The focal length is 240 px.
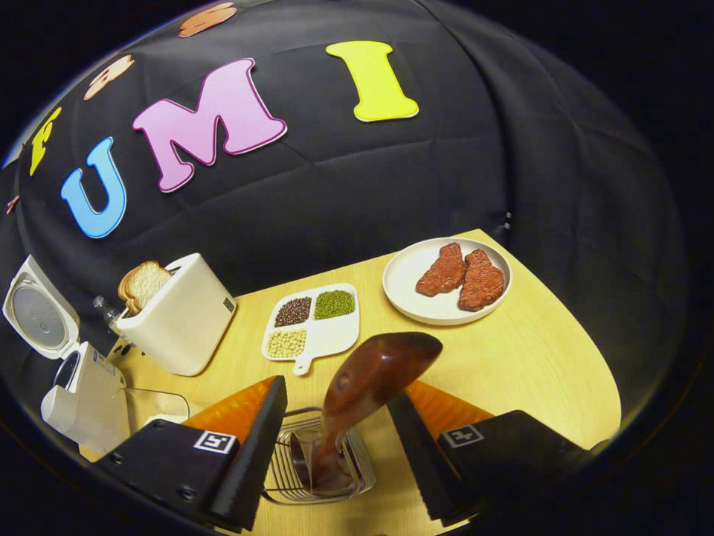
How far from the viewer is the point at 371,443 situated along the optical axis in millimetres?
181

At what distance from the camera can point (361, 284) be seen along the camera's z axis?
431mm

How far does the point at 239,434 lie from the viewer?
64mm

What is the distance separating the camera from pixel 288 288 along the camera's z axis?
485 millimetres

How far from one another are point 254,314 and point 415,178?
512 mm

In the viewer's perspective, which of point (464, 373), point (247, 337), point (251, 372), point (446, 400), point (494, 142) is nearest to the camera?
point (446, 400)

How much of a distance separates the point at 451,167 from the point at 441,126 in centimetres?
13.1

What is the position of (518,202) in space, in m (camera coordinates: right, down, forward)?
(0.507, -0.229, 0.591)

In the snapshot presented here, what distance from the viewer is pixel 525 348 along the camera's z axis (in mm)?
226

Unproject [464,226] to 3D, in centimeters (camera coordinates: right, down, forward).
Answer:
(31.9, -13.8, 64.8)

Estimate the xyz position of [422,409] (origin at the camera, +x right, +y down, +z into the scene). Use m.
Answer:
(0.034, 0.076, 0.094)

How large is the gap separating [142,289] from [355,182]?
50.6 centimetres

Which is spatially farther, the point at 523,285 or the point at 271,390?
the point at 523,285

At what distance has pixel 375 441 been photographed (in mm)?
182

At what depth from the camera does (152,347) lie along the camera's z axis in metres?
0.257

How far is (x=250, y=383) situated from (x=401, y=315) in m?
0.252

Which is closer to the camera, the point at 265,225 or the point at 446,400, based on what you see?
the point at 446,400

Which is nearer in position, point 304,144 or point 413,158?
point 304,144

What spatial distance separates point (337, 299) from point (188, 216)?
0.448 metres

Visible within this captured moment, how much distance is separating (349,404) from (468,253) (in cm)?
38.3

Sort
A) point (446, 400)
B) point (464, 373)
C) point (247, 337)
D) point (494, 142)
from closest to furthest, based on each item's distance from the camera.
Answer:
point (446, 400)
point (464, 373)
point (247, 337)
point (494, 142)

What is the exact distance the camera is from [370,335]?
0.322 m

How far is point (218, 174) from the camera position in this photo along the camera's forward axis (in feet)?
1.474
